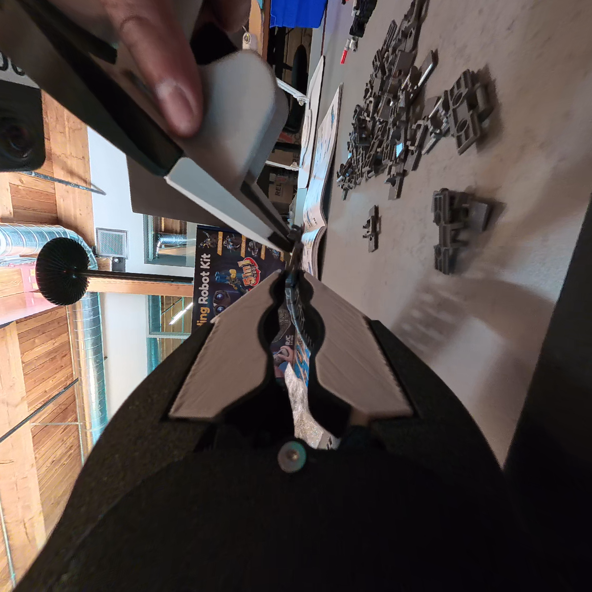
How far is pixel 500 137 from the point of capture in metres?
0.103

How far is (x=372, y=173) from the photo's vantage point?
21.0 cm

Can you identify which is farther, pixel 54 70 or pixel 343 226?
pixel 343 226

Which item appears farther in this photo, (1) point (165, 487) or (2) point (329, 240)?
(2) point (329, 240)

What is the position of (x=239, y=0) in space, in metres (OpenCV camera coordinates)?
(-0.024, -0.126, 0.106)

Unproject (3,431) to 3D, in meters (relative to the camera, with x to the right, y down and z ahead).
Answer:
(-3.140, 1.453, 2.670)

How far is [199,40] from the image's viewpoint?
0.113 meters

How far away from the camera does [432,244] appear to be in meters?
0.140

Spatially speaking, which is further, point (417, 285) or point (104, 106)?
point (417, 285)

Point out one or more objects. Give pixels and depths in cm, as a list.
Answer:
- kit box (221,281): 51.9 cm

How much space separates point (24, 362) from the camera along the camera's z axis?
305.8 centimetres

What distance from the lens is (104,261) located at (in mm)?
3523

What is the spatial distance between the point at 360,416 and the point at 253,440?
3.3cm

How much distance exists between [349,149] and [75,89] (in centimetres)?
24.1

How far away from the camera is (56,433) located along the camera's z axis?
141.82 inches

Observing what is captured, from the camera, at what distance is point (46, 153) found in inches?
123.30

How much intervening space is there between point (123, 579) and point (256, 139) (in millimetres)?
129

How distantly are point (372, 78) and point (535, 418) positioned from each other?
0.884ft
